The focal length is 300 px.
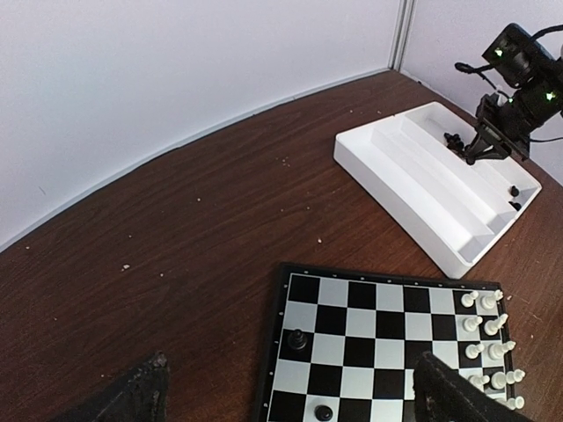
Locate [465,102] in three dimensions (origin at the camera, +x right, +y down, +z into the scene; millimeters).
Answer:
(450, -299, 624)

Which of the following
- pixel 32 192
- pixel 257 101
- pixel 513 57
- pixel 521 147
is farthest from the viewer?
pixel 257 101

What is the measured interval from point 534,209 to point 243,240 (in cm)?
50.0

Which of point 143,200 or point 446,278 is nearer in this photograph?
point 446,278

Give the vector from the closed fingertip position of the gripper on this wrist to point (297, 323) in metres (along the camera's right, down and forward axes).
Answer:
(0.008, 0.053, 0.195)

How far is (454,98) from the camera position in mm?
647

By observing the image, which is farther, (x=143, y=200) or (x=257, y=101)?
(x=257, y=101)

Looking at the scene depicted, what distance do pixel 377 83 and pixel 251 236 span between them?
19.72 inches

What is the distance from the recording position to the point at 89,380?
249 millimetres

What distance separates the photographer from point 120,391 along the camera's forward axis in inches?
2.49

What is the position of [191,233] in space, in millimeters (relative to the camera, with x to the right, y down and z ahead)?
(-128, 18, 373)

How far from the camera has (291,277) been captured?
0.320 metres

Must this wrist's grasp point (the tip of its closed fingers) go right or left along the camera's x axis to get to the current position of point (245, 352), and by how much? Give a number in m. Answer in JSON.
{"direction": "left", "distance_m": 0.046}

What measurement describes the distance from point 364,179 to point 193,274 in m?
0.265

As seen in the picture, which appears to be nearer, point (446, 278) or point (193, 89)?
point (446, 278)

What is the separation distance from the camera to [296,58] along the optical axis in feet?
1.770

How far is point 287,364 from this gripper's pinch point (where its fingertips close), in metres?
0.190

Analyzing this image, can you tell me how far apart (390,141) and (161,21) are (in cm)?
40.1

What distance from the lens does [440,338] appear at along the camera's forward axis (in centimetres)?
27.2

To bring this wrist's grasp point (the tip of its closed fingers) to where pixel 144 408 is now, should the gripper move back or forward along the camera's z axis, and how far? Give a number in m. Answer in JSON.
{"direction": "back", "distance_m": 0.018}

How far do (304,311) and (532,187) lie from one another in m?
0.445

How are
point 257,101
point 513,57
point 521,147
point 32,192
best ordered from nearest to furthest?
1. point 513,57
2. point 521,147
3. point 32,192
4. point 257,101

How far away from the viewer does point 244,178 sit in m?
0.434

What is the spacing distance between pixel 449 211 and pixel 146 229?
432 mm

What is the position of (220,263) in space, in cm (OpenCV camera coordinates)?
(-8.3, 5.2, 34.8)

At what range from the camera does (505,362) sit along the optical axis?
9.73 inches

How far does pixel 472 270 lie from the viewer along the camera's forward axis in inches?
13.35
